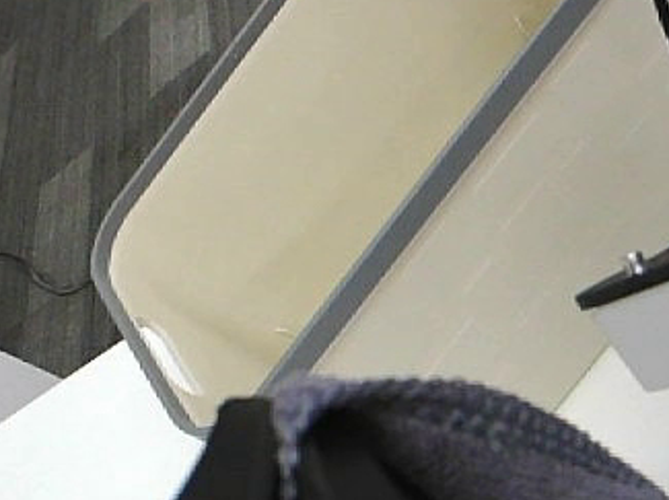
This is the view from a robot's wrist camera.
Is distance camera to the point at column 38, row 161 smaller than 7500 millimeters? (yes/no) yes
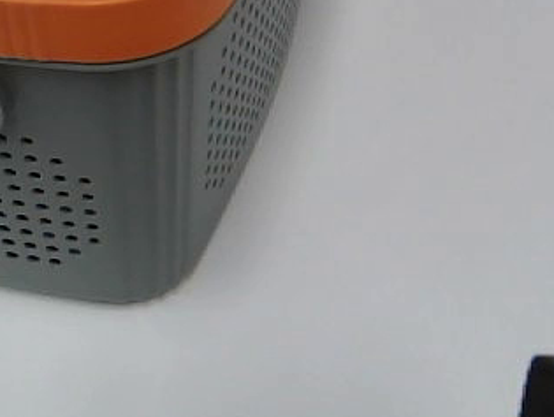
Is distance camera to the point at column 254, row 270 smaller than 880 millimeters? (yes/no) yes
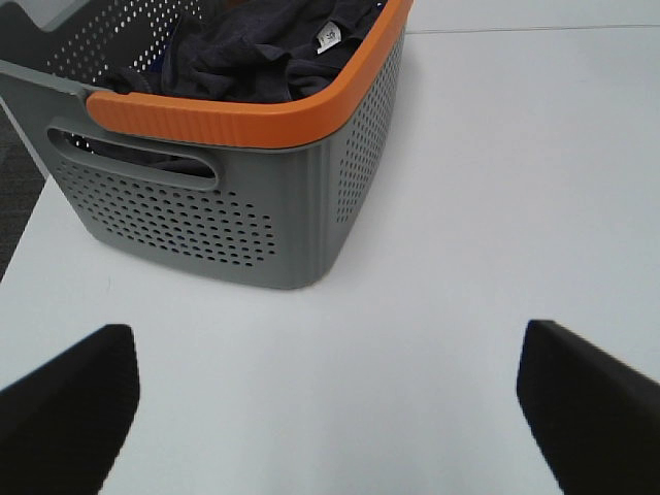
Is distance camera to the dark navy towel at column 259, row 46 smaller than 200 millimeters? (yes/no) no
